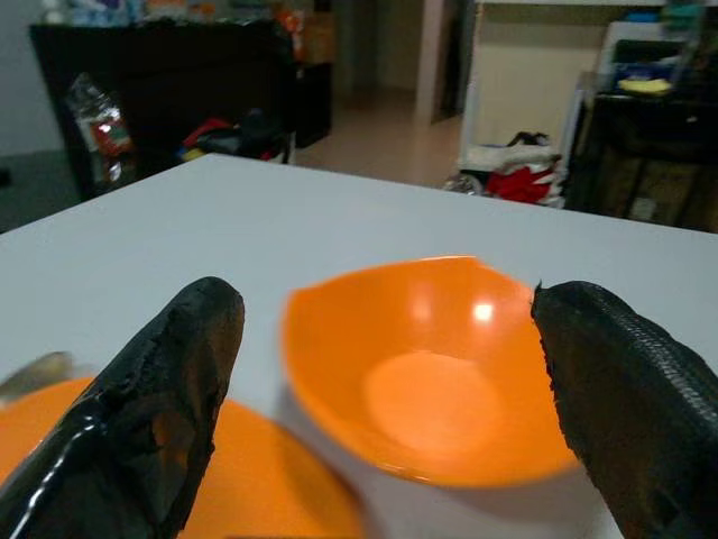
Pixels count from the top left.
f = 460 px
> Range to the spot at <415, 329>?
Maybe 33.6 cm.
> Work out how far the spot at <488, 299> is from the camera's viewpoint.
32.7 cm from the camera.
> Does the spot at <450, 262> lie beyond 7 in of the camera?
Yep
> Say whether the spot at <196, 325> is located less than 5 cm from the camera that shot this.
Nope
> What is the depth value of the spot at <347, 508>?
The depth is 22.3 cm.
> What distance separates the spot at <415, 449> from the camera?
I'd estimate 26.1 cm.
